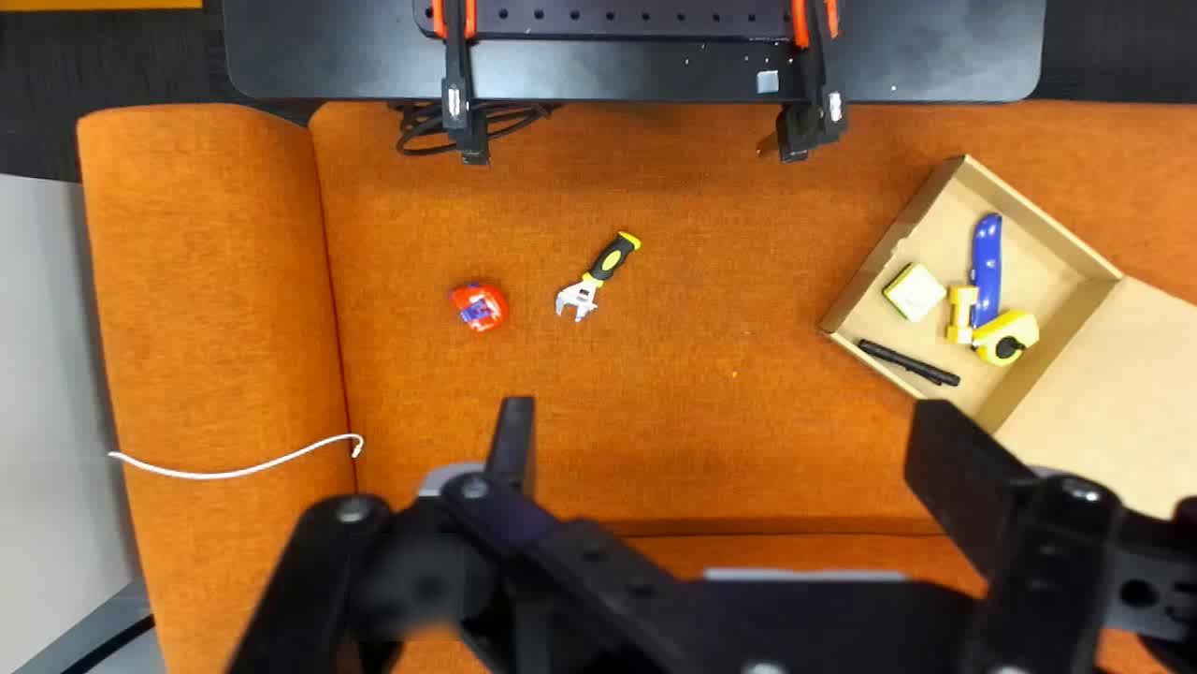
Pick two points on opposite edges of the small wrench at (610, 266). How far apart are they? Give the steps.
Real size ~ 10.8 cm
Opposite edges: (573, 304), (638, 239)
Apparent size = sqrt((638 - 573)**2 + (304 - 239)**2) = 92 px
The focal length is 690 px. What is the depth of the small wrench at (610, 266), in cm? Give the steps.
Distance from the camera = focal length * real size / apparent size = 690 * 10.8 / 92 = 81.0 cm
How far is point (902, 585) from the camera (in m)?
0.10
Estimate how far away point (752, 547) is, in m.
0.87
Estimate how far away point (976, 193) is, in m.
0.82
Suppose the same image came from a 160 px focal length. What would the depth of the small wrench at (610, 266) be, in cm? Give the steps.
Distance from the camera = focal length * real size / apparent size = 160 * 10.8 / 92 = 18.8 cm
